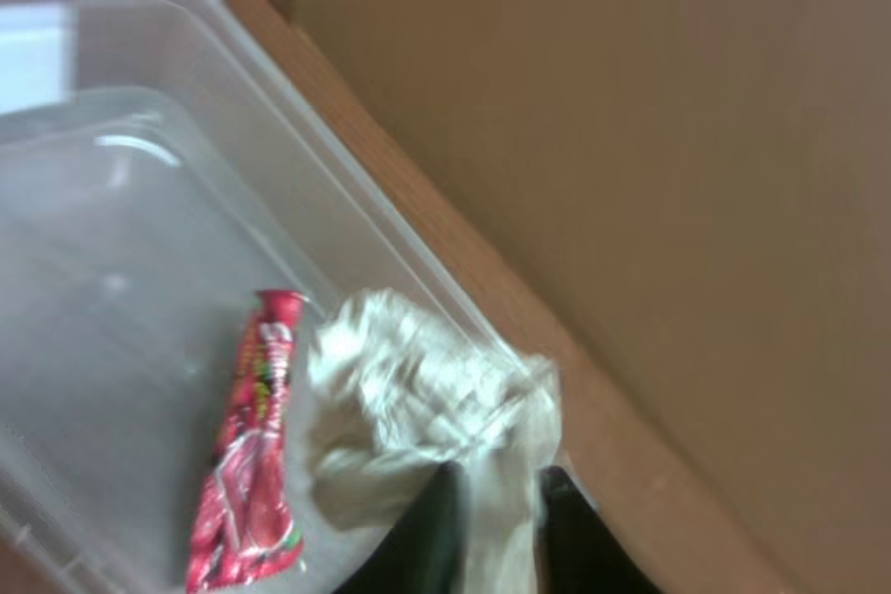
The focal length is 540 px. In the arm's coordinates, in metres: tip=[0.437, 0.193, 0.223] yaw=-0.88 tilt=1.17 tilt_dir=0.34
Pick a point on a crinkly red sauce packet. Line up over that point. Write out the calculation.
Crinkly red sauce packet: pixel (246, 542)
Going straight down, the gripper lands at: (195, 578)
Gap right in the image ≈ 0.017 m
Gap up in the image ≈ 0.016 m
Image right, in the arm's axes = (cos(yaw), sin(yaw)) = (cos(-0.88), sin(-0.88)) = (0.637, -0.771)
Image up, in the arm's axes = (-sin(yaw), cos(yaw)) = (0.771, 0.637)
Move = gap right × image right + gap up × image up = 0.017 × (0.637, -0.771) + 0.016 × (0.771, 0.637) = (0.023, -0.003) m
New position = tip + move = (0.437, 0.193) + (0.023, -0.003) = (0.460, 0.190) m
Length of the move = √(0.023² + (-0.003)²) = 0.023 m
Lined up before the move (within 0.02 m)? 0.023 ≥ 0.02, so no
